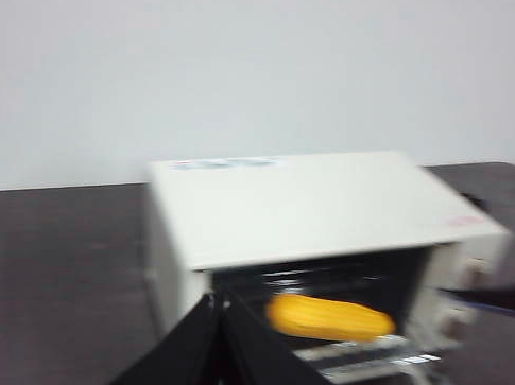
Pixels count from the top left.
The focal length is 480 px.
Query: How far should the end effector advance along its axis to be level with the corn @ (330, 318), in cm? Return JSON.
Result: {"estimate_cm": 33}
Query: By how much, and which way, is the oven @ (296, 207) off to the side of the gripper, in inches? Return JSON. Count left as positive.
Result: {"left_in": -3}
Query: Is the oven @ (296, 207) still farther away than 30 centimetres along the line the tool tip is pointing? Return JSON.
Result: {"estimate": true}
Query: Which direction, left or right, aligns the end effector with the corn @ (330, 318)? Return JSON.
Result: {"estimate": "right"}
